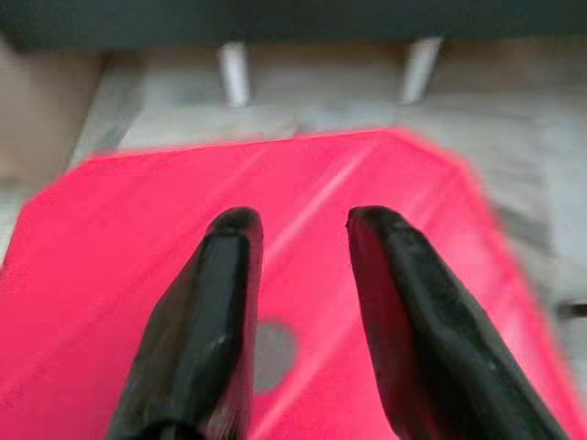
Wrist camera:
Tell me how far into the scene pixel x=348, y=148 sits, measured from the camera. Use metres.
0.231

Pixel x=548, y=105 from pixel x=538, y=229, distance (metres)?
0.343

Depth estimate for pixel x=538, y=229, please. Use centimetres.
69.1

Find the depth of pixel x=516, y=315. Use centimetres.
17.4

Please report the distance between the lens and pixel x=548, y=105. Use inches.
33.3

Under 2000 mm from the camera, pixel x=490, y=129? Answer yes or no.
yes

